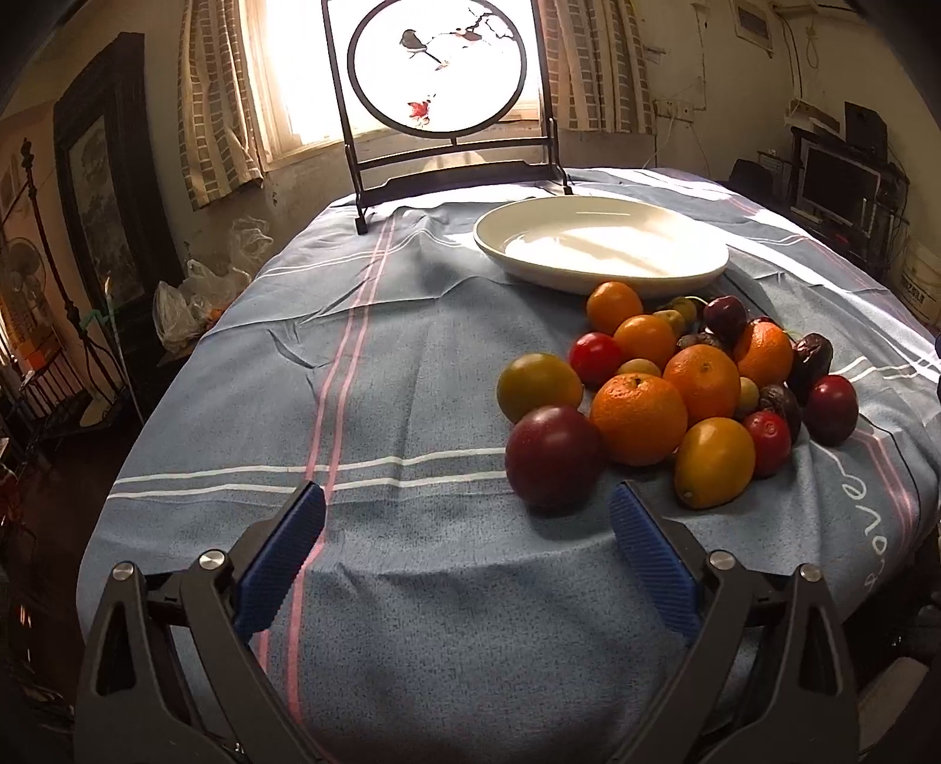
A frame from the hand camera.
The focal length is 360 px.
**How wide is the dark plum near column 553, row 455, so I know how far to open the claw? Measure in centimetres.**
approx. 4.0 centimetres

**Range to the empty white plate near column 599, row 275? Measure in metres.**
approx. 0.227 metres

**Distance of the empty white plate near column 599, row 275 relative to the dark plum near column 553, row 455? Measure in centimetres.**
approx. 15.3 centimetres

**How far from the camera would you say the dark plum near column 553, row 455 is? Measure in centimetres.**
approx. 12.8 centimetres

